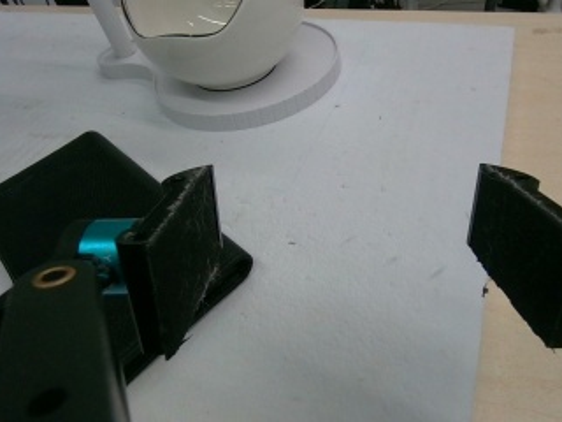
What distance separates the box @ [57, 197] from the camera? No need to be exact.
10 inches

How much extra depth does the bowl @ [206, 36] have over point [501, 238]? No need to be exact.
6 inches

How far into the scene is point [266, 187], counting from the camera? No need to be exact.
10 inches

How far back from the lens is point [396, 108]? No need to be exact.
11 inches

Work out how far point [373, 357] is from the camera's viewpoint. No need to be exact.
7 inches

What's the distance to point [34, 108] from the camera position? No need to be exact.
15 inches

